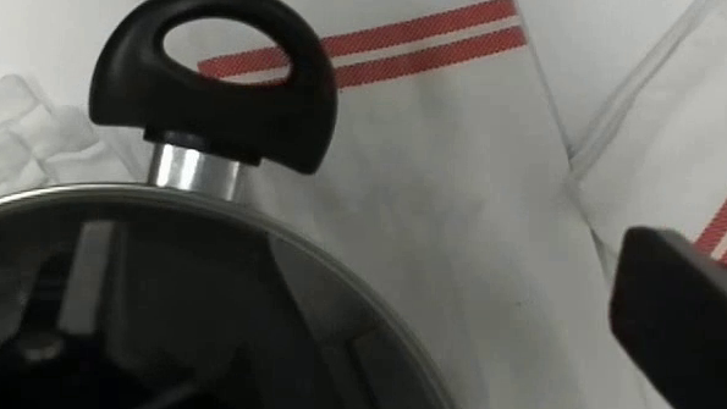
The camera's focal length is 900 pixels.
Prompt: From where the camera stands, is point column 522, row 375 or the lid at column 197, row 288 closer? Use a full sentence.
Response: In the comparison between point column 522, row 375 and the lid at column 197, row 288, the closer to the camera is the lid at column 197, row 288.

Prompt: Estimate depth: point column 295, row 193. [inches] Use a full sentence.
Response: The camera sees point column 295, row 193 at a depth of 15.8in.

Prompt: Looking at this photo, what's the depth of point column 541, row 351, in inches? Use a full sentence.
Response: The camera is separated from point column 541, row 351 by 17.0in.

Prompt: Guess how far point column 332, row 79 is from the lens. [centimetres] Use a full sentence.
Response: Point column 332, row 79 appears at a camera distance of 30.1cm.

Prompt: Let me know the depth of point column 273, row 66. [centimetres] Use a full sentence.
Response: Point column 273, row 66 sits 39.8cm from the camera.

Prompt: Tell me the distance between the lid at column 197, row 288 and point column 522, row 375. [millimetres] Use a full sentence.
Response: The lid at column 197, row 288 and point column 522, row 375 sit about 196mm from each other.

